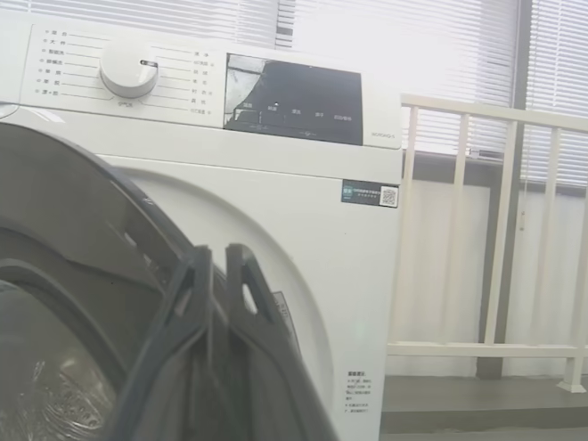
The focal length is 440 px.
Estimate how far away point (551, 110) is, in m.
1.472
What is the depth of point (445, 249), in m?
1.465
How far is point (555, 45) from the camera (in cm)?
146.3
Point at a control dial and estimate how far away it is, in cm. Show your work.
Location: (129, 69)
Edge pixels: (129, 40), (129, 98)
Size in the image = 98 - 40 = 58 px
True size ~ 5.4 cm
Distance = focal length * true size / size in the image = 440 * 5.4 / 58 = 41.0 cm
